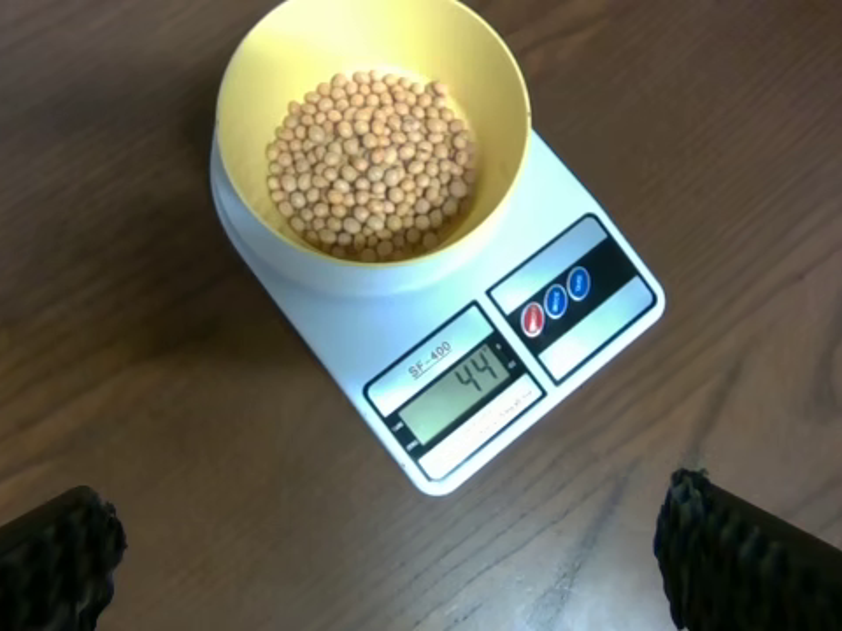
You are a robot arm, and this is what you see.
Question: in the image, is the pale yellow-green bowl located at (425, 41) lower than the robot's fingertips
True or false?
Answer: False.

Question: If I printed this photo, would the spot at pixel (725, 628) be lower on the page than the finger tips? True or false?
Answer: True.

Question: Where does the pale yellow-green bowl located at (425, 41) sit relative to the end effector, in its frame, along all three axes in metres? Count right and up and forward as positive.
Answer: (0.016, 0.071, 0.202)

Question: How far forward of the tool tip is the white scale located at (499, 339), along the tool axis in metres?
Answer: 0.164

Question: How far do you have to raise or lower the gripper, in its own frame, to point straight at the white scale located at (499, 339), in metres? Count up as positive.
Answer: -0.055

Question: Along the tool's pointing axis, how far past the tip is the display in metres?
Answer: 0.143

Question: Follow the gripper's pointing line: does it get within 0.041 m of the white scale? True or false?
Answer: False.

